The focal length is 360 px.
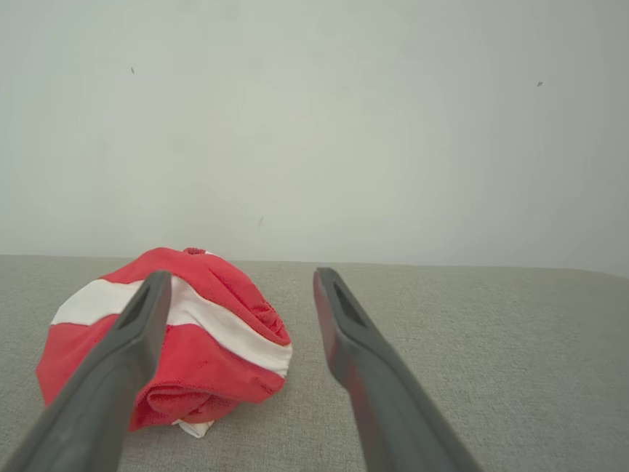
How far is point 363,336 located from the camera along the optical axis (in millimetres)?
84

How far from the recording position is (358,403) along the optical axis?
0.248 feet

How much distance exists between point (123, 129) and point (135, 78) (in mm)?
82

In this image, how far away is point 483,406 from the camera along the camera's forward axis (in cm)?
24.7

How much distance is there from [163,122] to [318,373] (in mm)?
482

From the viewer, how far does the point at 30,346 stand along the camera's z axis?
0.267 meters

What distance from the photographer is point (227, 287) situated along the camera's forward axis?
0.209 m

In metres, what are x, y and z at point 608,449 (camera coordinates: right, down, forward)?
(0.179, 0.130, 0.224)

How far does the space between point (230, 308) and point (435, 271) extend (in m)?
0.315

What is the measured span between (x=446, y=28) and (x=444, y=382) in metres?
0.463

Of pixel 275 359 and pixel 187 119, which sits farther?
pixel 187 119

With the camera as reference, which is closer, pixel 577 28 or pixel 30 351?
pixel 30 351

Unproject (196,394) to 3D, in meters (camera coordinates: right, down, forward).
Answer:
(-0.066, 0.090, 0.187)

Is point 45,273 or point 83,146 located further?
point 83,146

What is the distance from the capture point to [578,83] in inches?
21.14

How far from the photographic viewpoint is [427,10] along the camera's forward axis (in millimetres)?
514

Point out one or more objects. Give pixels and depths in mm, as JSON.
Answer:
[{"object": "garment", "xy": [218, 334], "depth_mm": 201}]

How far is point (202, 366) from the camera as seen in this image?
184mm
